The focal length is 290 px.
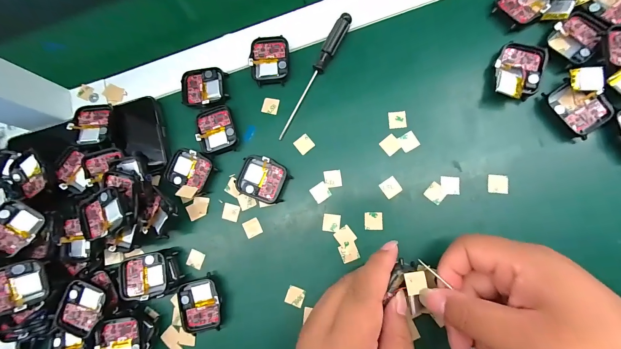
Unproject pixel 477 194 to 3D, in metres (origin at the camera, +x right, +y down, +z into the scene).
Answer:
(0.143, 0.017, 0.244)

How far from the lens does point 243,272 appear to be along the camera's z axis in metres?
0.262

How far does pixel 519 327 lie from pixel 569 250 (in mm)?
117

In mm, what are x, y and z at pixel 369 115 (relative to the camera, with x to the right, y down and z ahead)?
(55, -55, 265)

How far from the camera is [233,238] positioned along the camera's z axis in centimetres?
26.3

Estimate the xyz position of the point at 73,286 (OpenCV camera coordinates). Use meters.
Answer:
(-0.205, 0.097, 0.247)

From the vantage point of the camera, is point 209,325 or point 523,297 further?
point 209,325

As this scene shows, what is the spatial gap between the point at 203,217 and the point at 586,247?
1.076 feet

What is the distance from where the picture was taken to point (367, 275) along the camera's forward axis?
7.50 inches

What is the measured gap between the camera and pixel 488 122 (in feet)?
0.832

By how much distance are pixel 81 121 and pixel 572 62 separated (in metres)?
0.444

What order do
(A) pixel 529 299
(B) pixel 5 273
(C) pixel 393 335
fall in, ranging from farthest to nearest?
(B) pixel 5 273
(C) pixel 393 335
(A) pixel 529 299

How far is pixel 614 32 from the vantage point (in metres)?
0.230

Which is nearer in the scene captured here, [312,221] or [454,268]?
[454,268]

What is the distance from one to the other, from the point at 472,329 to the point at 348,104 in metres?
0.196

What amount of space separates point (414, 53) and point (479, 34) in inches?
2.32

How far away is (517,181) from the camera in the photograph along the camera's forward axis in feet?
0.798

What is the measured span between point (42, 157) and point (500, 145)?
16.30 inches

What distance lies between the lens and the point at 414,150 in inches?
10.03

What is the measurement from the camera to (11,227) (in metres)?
0.243

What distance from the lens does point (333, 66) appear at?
10.71 inches

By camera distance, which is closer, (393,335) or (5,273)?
(393,335)

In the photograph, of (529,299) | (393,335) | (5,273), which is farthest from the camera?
(5,273)
